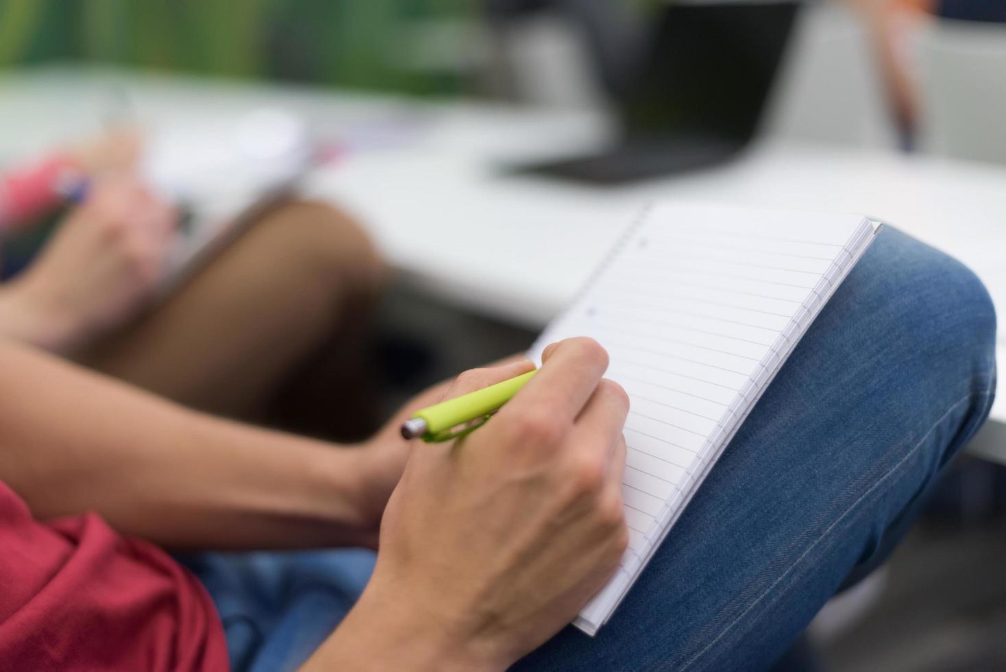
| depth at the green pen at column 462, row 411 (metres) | 0.45 |
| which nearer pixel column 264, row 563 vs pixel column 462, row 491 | pixel column 462, row 491 |
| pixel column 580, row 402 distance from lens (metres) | 0.46 |
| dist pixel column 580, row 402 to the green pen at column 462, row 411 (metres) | 0.05 |
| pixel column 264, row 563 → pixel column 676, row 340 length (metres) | 0.26 |
